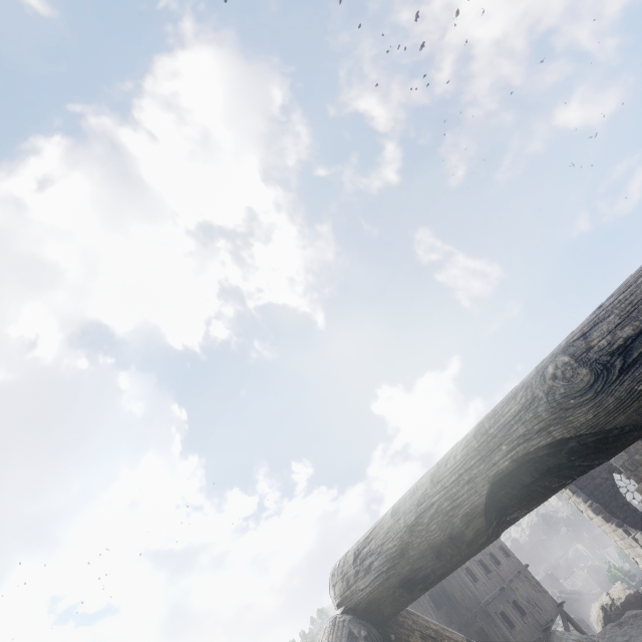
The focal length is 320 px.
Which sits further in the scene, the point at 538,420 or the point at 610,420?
the point at 538,420

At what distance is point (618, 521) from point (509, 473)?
22583 millimetres

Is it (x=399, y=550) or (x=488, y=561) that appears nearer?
(x=399, y=550)

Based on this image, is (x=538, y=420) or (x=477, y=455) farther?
(x=477, y=455)

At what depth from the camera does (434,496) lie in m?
1.73

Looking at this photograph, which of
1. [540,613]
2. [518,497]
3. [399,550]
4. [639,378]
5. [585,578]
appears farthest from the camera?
[585,578]

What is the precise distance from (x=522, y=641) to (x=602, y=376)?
28.9m

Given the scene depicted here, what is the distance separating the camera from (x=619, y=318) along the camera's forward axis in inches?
51.1

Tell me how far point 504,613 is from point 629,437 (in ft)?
95.1

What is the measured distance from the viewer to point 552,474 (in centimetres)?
150

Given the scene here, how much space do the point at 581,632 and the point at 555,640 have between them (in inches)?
250

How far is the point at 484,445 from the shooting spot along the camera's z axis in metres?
1.60

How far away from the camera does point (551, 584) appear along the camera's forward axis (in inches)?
2643

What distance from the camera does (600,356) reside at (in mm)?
1311

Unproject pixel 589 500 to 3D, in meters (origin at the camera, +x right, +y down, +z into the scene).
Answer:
(14.93, 9.96, 17.86)

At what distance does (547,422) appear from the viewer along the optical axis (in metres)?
1.41

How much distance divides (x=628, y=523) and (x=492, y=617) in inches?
390

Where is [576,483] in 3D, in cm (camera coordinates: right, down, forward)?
(1574, 999, 1980)

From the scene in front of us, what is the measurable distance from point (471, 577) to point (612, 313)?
96.7 feet

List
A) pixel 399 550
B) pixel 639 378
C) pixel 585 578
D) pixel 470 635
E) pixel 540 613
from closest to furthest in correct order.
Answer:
1. pixel 639 378
2. pixel 399 550
3. pixel 470 635
4. pixel 540 613
5. pixel 585 578

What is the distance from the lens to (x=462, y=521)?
1.59m

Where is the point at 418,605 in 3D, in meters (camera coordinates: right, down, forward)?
(6.42, 18.67, 21.08)
